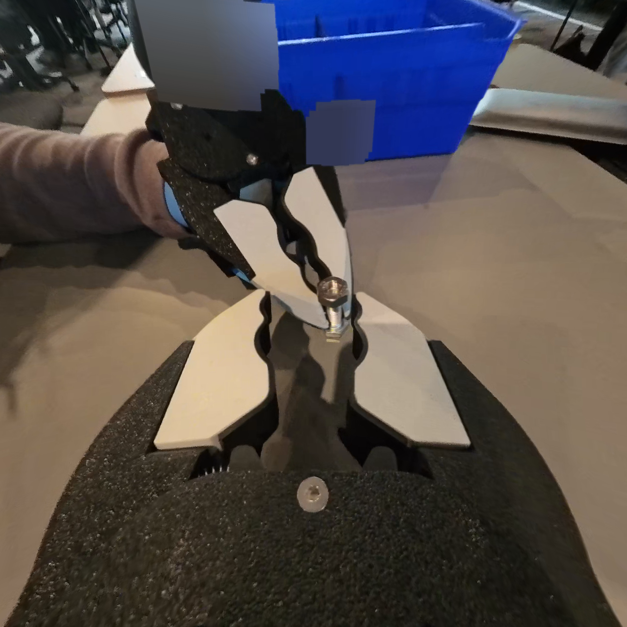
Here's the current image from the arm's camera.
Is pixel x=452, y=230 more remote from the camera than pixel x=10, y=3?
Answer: No.
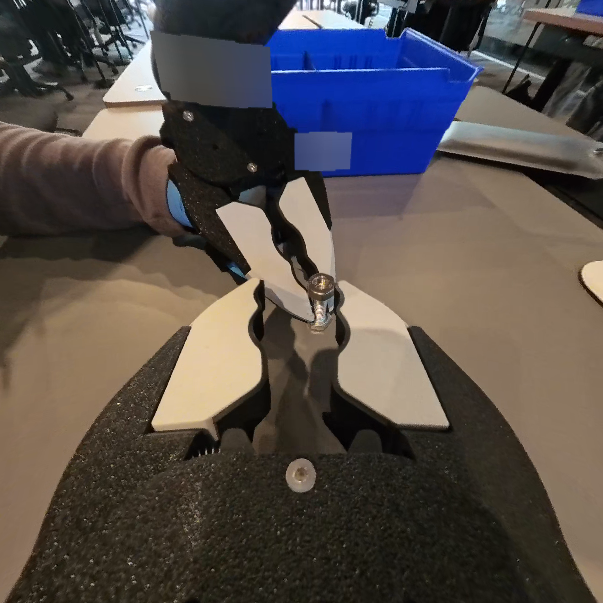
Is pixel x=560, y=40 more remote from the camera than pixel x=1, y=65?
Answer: No.
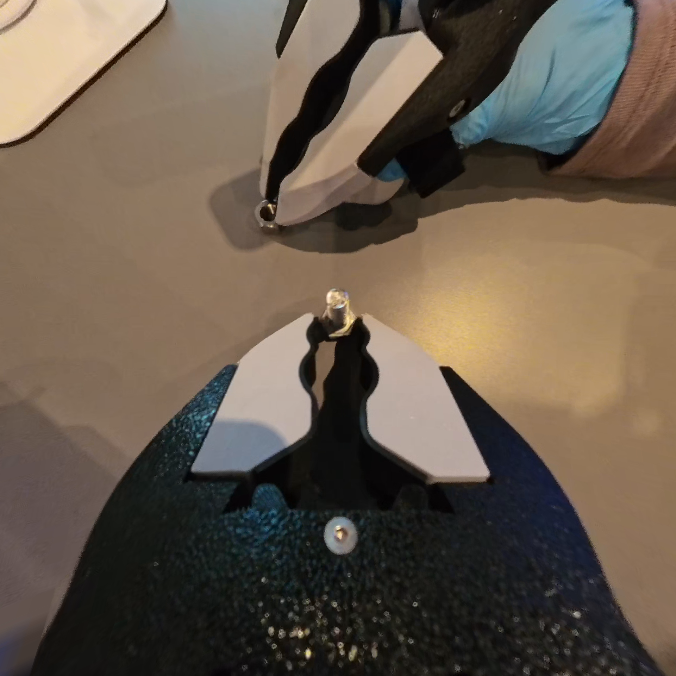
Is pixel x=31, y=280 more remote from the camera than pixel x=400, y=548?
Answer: Yes.
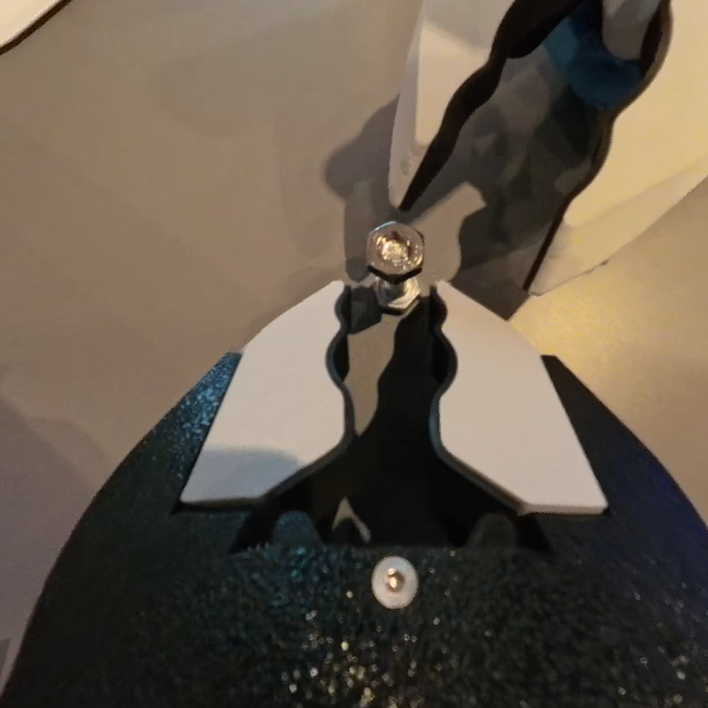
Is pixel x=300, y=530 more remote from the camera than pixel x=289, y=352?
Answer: No.
